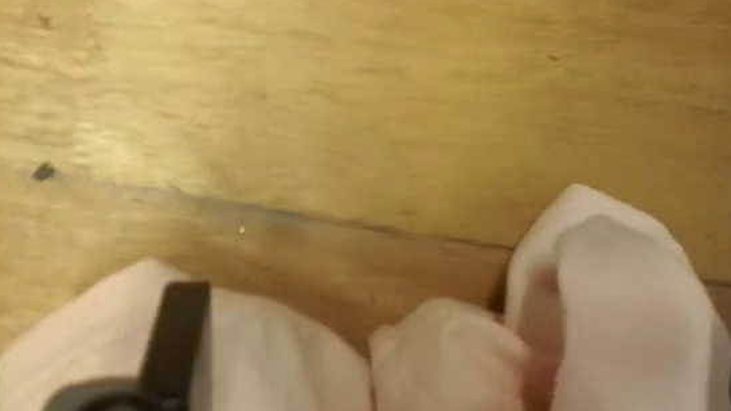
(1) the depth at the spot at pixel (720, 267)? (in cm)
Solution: The spot at pixel (720, 267) lies at roughly 27 cm from the camera.
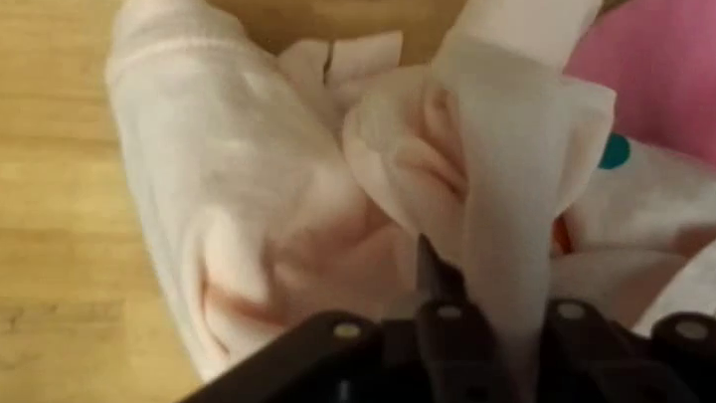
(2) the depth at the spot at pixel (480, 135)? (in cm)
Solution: The spot at pixel (480, 135) lies at roughly 15 cm from the camera.
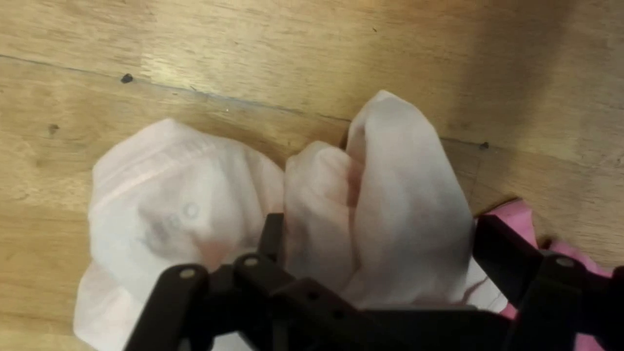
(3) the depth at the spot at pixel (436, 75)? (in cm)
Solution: The spot at pixel (436, 75) lies at roughly 21 cm from the camera.
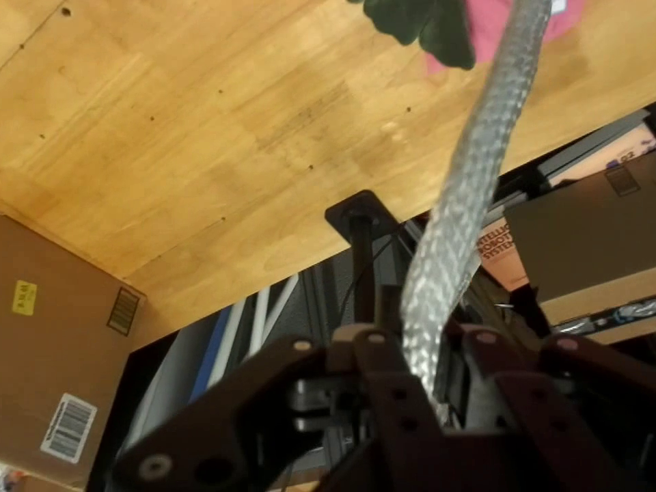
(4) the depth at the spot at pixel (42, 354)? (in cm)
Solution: The spot at pixel (42, 354) lies at roughly 64 cm from the camera.
